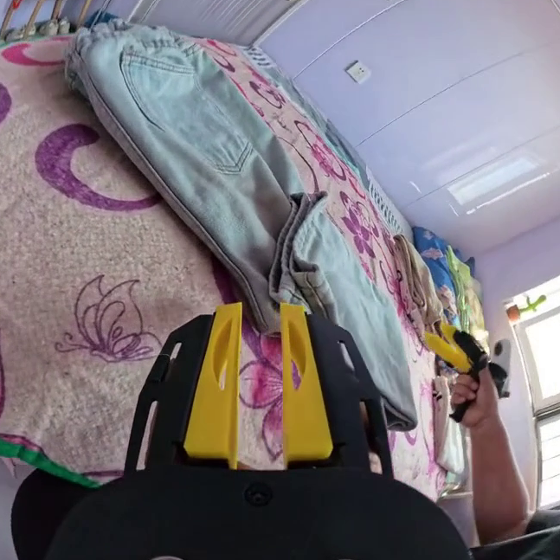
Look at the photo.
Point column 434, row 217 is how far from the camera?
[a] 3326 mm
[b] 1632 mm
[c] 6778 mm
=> b
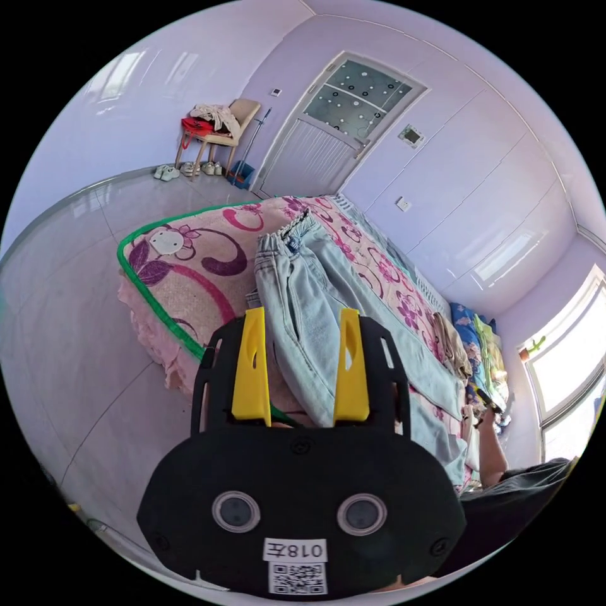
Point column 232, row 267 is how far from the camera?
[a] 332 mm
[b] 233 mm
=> a
